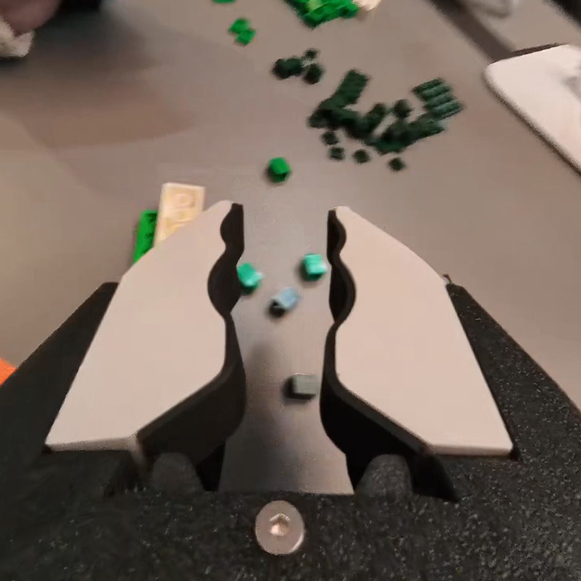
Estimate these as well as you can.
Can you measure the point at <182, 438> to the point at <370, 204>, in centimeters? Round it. 18 cm
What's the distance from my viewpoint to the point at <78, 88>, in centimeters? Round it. 20 cm
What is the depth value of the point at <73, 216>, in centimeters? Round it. 17 cm
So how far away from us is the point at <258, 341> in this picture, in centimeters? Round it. 17 cm
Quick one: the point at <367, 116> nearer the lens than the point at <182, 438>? No
